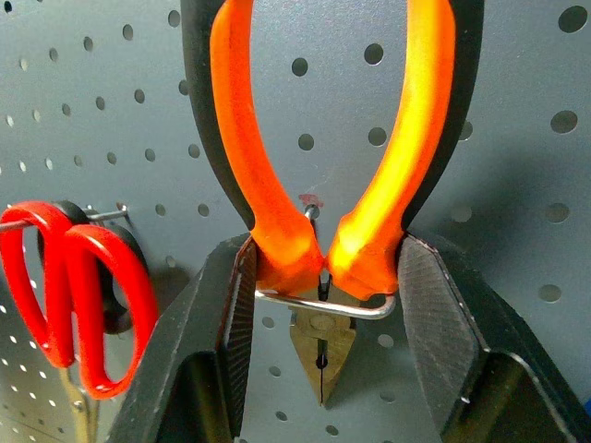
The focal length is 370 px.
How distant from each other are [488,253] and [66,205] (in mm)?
169

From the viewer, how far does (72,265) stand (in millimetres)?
148

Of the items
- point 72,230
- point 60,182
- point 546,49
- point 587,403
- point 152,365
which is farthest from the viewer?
point 60,182

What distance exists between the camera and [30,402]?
266mm

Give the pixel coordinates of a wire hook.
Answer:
[323,305]

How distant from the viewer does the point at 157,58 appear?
0.143 metres

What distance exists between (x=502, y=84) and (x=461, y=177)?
0.029 m

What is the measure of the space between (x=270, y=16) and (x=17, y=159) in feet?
0.534

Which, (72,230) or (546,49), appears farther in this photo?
(72,230)

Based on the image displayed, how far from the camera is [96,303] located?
157 mm

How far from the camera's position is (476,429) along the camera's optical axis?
0.213ft

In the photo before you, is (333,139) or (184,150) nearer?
(333,139)

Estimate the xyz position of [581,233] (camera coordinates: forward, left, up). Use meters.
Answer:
(0.108, -0.087, -0.004)

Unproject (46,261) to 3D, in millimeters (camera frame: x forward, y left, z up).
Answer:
(154, 104, -18)

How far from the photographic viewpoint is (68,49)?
16.0 centimetres

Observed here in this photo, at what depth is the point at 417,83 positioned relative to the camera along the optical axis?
6.6cm

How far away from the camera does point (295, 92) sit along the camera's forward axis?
127mm

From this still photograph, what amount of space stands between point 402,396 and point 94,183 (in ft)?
0.552
